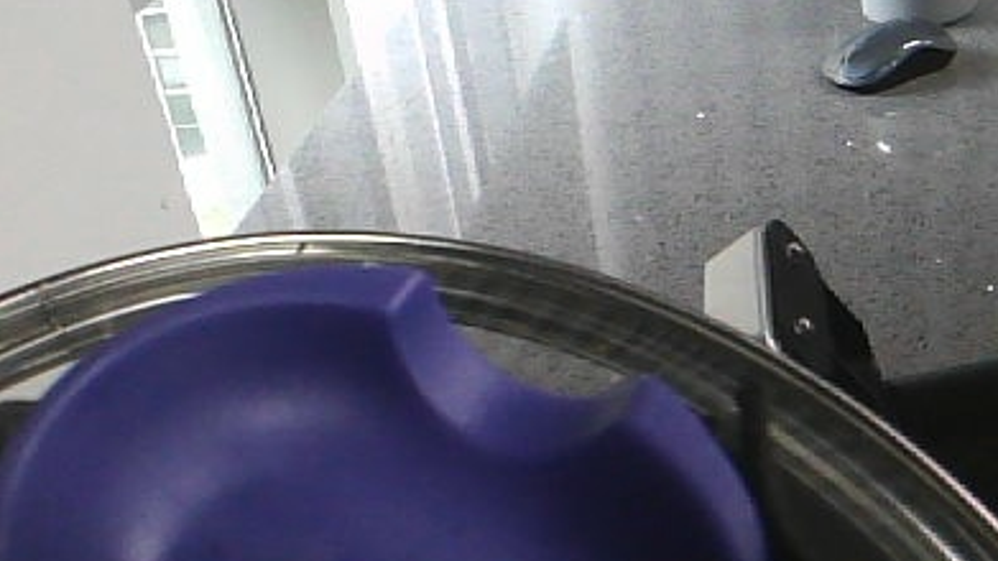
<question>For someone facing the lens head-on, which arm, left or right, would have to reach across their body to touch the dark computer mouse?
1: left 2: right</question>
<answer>2</answer>
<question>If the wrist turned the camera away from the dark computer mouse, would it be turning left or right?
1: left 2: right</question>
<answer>1</answer>
